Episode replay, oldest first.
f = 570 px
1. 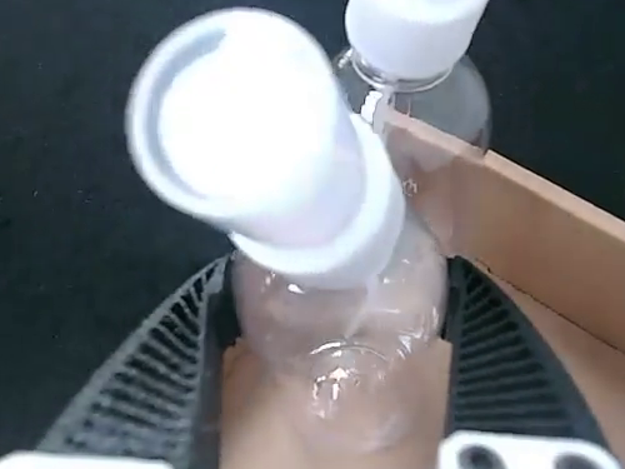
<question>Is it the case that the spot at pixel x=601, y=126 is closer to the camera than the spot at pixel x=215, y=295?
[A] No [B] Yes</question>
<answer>[A]</answer>
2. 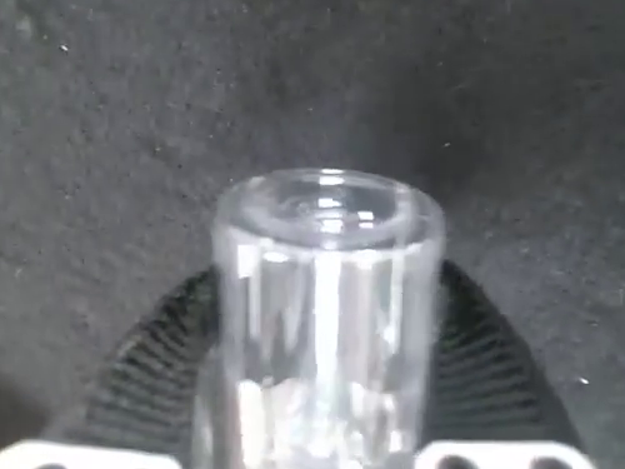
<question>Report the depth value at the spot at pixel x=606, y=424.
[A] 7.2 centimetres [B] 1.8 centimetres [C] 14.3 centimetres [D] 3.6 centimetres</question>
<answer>[C]</answer>
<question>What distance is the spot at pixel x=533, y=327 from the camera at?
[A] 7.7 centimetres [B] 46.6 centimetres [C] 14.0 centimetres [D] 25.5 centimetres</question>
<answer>[C]</answer>
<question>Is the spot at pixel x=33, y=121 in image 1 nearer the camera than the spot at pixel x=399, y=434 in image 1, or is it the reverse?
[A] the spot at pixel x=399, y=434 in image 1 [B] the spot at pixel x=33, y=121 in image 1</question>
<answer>[A]</answer>
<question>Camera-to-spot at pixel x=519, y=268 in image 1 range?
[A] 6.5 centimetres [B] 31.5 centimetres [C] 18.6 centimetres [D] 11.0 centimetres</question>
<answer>[C]</answer>
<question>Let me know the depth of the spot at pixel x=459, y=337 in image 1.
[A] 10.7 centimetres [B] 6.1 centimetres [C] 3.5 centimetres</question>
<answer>[A]</answer>
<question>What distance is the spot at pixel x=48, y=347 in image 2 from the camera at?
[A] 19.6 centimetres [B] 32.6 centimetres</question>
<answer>[A]</answer>
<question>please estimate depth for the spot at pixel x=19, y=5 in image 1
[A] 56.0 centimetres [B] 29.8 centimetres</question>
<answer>[B]</answer>
